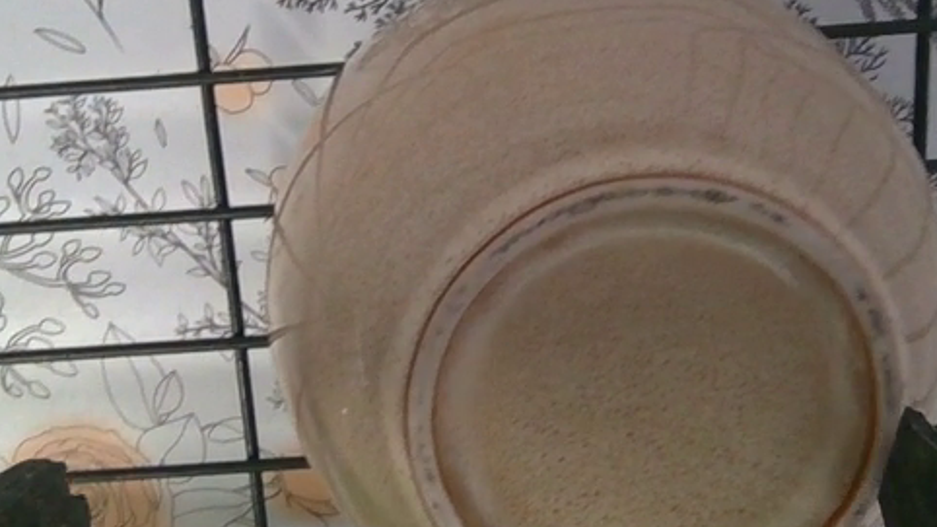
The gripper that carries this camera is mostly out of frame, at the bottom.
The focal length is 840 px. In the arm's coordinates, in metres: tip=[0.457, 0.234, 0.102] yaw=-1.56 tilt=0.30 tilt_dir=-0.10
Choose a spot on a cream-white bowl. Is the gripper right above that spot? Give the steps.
Cream-white bowl: at (615, 300)
Going straight down, the gripper lands at: (482, 481)
Error right in the picture ≈ 0.015 m
Error up in the picture ≈ 0.023 m
Picture right, in the arm's axes = (cos(yaw), sin(yaw)) = (cos(-1.56), sin(-1.56)) = (0.011, -1.000)
Picture up, in the arm's axes = (-sin(yaw), cos(yaw)) = (1.000, 0.011)
Move = error right × picture right + error up × picture up = 0.015 × (0.011, -1.000) + 0.023 × (1.000, 0.011) = (0.023, -0.015) m
Target = tip + move = (0.457, 0.234) + (0.023, -0.015) = (0.480, 0.219) m
Length of the move = √(0.023² + (-0.015)²) = 0.027 m
Lined up (within 0.02 m)? 0.027 ≥ 0.02, so no
